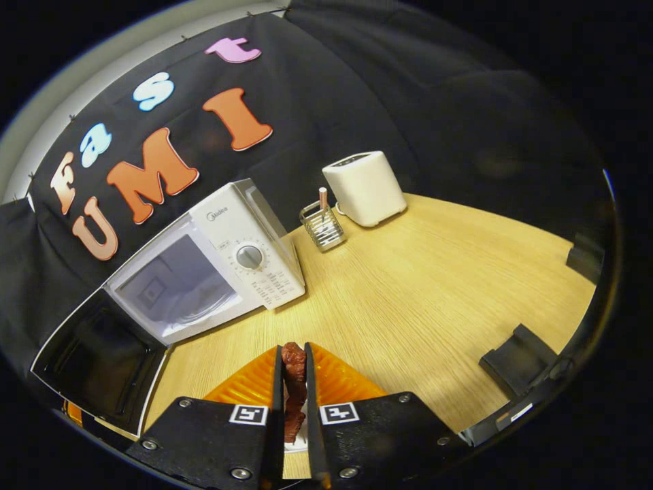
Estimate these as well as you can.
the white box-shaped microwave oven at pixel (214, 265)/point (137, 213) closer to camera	the white box-shaped microwave oven at pixel (214, 265)
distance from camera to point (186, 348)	386 millimeters
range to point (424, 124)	643 millimeters
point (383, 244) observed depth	429 millimeters
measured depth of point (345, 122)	711 millimeters
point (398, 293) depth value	295 millimeters
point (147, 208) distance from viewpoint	629 millimeters
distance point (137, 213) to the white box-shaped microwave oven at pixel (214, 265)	651 millimeters
